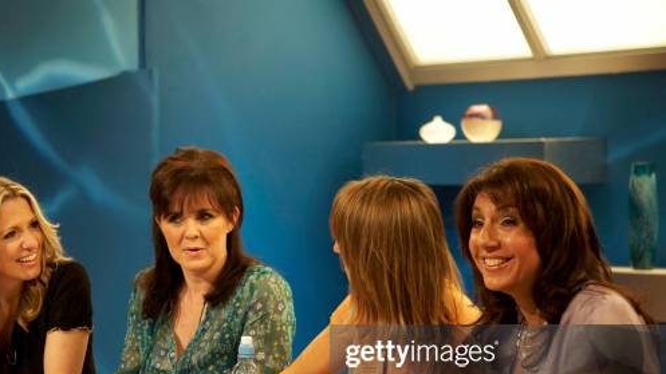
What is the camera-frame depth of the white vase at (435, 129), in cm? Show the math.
Opposite edges: (418, 131), (456, 131)
True size across the line of sight ~ 17.7 cm
Apparent size = 456 - 418 = 38 px
Focal length ~ 1210 px
Depth = focal length * true size / apparent size = 1210 * 17.7 / 38 = 563.6 cm
